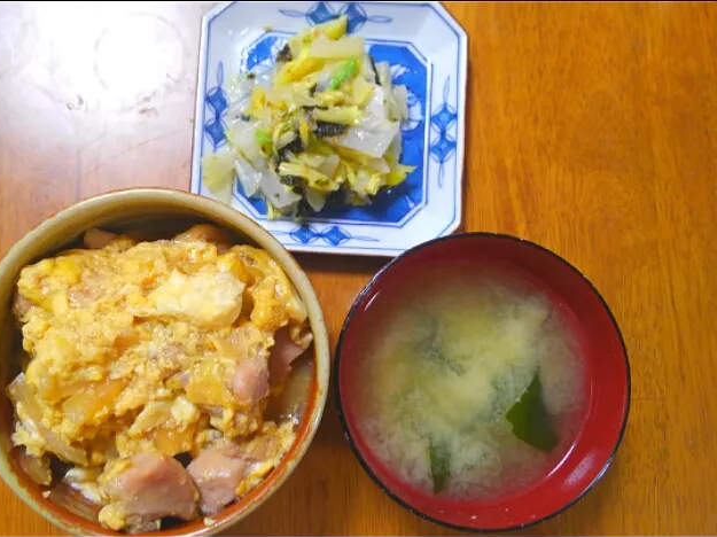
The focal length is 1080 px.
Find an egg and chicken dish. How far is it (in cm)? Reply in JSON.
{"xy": [155, 372], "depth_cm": 41.4}
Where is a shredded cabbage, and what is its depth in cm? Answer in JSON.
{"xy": [313, 125], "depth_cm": 51.0}
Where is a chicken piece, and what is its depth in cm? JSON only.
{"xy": [149, 492], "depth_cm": 41.3}
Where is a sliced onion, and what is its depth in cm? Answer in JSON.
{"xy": [37, 418], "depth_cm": 42.2}
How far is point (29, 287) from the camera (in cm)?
41.8
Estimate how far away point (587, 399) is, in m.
0.491
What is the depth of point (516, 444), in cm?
48.8
